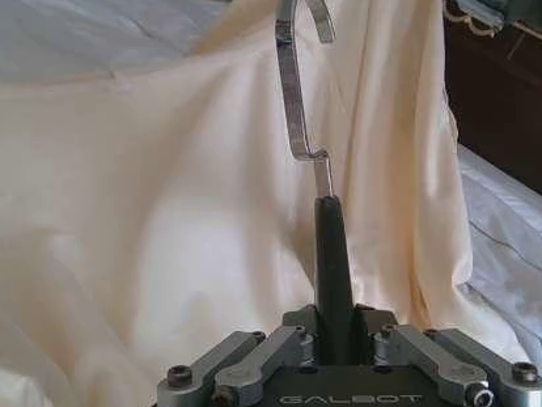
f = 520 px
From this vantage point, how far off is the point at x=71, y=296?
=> 33.6 cm.
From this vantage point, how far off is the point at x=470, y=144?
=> 180.8 cm.
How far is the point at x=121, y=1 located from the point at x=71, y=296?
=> 114.0 cm.
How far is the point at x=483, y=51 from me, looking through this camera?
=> 176.7 cm.
